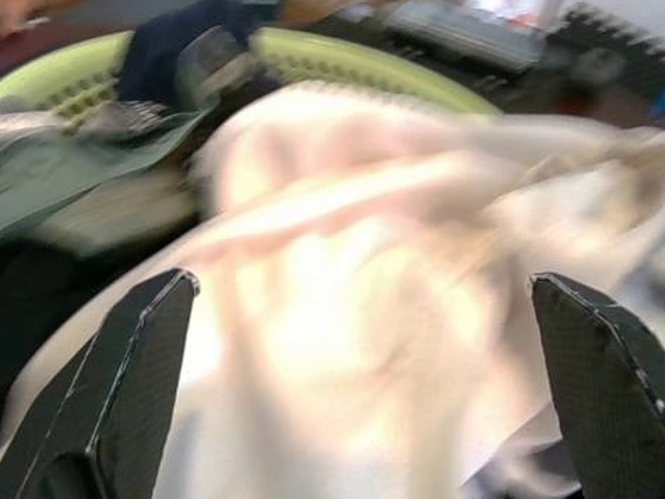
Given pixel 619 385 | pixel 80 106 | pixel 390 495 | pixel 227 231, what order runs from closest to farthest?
pixel 619 385 → pixel 390 495 → pixel 227 231 → pixel 80 106

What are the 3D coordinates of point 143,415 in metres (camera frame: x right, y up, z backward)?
(-0.027, -0.024, -0.083)

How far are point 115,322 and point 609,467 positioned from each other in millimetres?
76

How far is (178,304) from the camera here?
0.102 metres

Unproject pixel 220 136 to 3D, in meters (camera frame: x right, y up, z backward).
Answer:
(-0.044, 0.045, -0.222)

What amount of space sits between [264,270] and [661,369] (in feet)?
0.361

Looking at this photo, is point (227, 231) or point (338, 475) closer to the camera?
point (338, 475)

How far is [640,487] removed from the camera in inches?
3.02

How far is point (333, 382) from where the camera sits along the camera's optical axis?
0.138m

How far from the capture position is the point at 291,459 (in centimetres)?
12.6

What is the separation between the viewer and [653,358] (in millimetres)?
80

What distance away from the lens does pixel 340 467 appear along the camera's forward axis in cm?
12.3

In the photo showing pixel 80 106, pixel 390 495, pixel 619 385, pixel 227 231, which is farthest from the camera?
pixel 80 106

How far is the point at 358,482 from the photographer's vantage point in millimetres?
121

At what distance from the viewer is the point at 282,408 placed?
13.2 centimetres

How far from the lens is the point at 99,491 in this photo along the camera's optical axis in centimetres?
7.0

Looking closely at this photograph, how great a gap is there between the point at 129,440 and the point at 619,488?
0.225ft

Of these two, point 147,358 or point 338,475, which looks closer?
point 147,358

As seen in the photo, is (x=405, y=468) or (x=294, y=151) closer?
(x=405, y=468)

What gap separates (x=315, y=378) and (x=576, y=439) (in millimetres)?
61

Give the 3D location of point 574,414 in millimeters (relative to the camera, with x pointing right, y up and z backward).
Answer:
(41, -28, -97)

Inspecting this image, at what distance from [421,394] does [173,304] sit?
0.066 m
